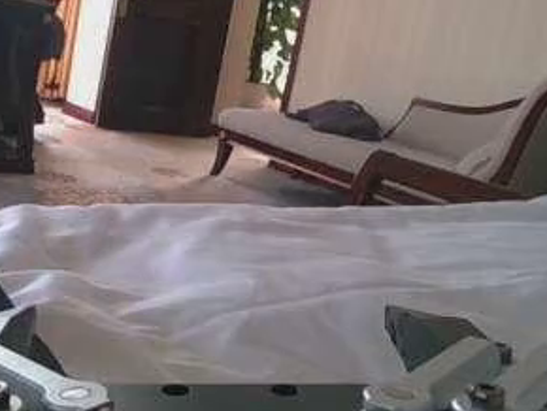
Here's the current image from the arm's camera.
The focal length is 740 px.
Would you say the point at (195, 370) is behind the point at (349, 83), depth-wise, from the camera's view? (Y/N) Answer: N.
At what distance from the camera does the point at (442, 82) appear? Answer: 3.93 m.
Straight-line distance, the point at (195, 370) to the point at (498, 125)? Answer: 3.37 m.
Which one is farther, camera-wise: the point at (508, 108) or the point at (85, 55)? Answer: The point at (85, 55).
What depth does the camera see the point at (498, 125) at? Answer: 3.56 m.
